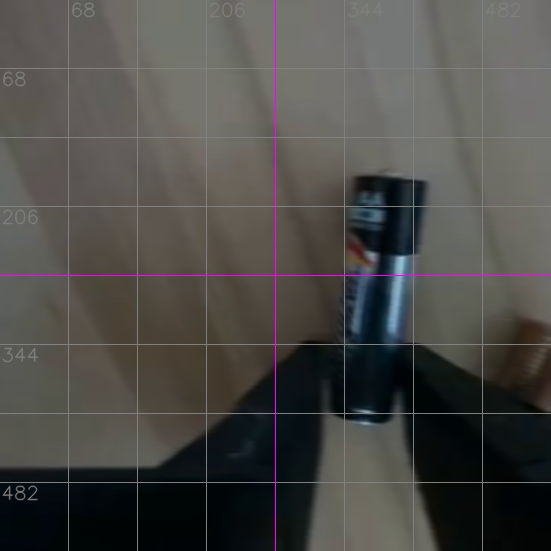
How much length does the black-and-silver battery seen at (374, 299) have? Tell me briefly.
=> The length of the black-and-silver battery seen at (374, 299) is about 0.05 m.
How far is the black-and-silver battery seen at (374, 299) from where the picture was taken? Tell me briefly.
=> The black-and-silver battery seen at (374, 299) lies at roughly 0.09 m from the camera.
